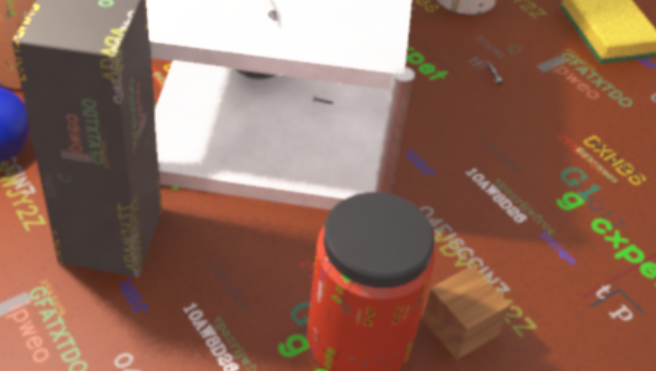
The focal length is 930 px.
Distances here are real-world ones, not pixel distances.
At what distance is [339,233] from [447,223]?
0.207m

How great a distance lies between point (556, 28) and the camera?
98.5 cm

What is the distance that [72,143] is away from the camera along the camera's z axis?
2.048 feet

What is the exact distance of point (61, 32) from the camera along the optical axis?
571 millimetres

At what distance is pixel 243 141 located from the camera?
2.675ft

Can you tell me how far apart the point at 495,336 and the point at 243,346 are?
0.623 ft

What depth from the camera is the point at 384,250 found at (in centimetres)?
60.3

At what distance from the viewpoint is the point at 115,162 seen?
0.632 meters

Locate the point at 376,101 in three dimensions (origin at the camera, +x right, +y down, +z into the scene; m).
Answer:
(0.044, -0.078, 0.864)

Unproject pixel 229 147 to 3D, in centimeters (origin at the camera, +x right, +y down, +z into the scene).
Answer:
(-8.6, -3.3, 80.9)

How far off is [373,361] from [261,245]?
0.501ft

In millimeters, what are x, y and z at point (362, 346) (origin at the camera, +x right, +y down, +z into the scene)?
(23, 110, 645)

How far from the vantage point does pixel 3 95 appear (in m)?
0.765

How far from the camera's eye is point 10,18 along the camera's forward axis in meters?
0.791

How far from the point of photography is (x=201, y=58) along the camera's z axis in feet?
2.250
